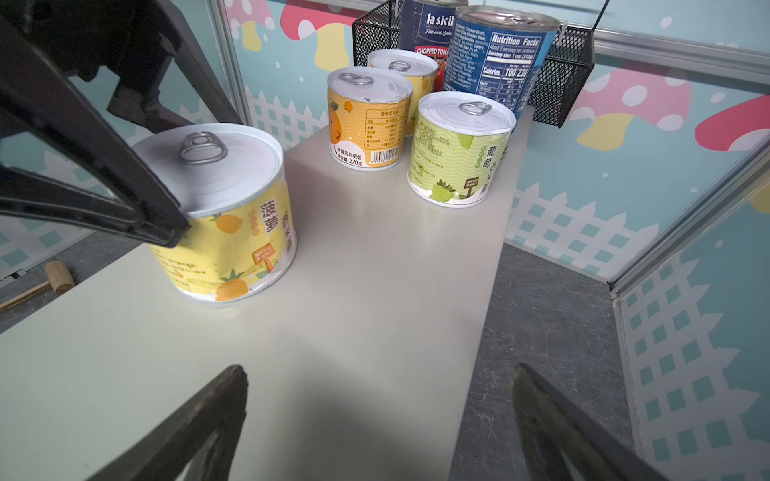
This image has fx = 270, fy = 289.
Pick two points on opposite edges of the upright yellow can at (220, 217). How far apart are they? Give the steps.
Actual span ≈ 9.1 cm
Edges: (203, 124), (235, 299)
Span in pixels = √((235 - 203)² + (299 - 124)²) = 178 px
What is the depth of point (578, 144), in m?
0.55
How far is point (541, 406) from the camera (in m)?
0.08
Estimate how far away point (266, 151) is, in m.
0.14
